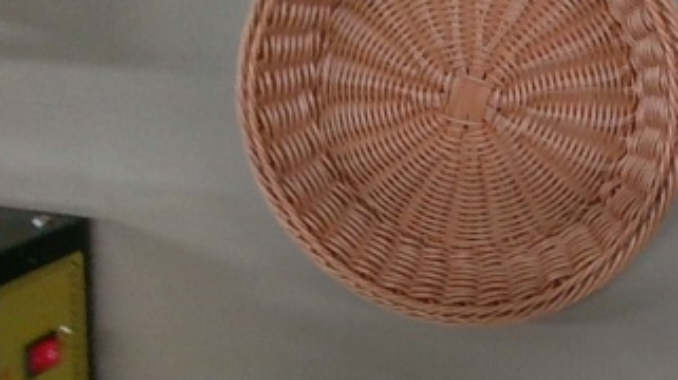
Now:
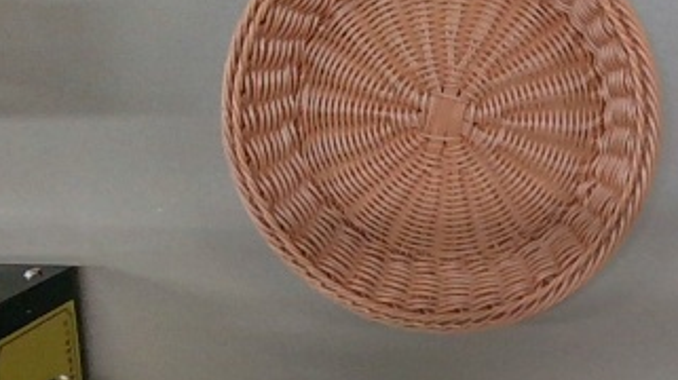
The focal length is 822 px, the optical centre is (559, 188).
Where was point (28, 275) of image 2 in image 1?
[37, 223]
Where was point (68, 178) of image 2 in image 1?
[86, 128]
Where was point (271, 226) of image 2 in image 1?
[279, 198]
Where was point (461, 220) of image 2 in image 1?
[477, 209]
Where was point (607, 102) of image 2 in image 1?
[640, 99]
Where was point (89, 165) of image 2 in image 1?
[108, 117]
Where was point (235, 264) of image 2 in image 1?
[245, 231]
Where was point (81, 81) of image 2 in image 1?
[105, 30]
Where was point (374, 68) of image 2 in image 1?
[400, 42]
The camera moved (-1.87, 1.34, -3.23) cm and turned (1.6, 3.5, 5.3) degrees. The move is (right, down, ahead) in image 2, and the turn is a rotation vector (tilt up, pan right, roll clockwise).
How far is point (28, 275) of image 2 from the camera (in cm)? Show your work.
In image 1: (37, 223)
Lens distortion: small
With the camera's turn undone = (37, 223) rotated by (-1.6, -3.5, -5.3) degrees = (-31, 301)
Shift in x = -31 - 28 = -59 px
Pixels from centre = -31 - 559 = -590 px
Depth = (focal length · move right - pixels from centre · move ahead) / shift = (822 · (-1.87) - (-590) · (-3.23)) / (-59) = (-1537.14 - 1905.7) / (-59) = -3442.84 / (-59) = 58.4 cm
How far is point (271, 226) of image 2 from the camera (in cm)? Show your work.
In image 1: (279, 198)
Lens distortion: small
With the camera's turn undone = (279, 198) rotated by (-1.6, -3.5, -5.3) degrees = (225, 250)
Shift in x = 225 - 271 = -46 px
Pixels from centre = 225 - 559 = -334 px
Depth = (focal length · move right - pixels from centre · move ahead) / shift = (822 · (-1.87) - (-334) · (-3.23)) / (-46) = (-1537.14 - 1078.82) / (-46) = -2615.96 / (-46) = 56.9 cm
